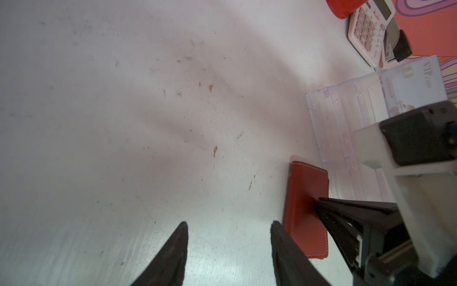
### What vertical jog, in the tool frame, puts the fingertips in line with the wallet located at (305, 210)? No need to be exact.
3 in down

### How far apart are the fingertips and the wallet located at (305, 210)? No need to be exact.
6 in

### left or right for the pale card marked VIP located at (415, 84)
right

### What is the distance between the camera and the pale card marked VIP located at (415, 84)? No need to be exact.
8 in

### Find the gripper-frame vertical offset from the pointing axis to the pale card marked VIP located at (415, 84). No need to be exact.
2 in up

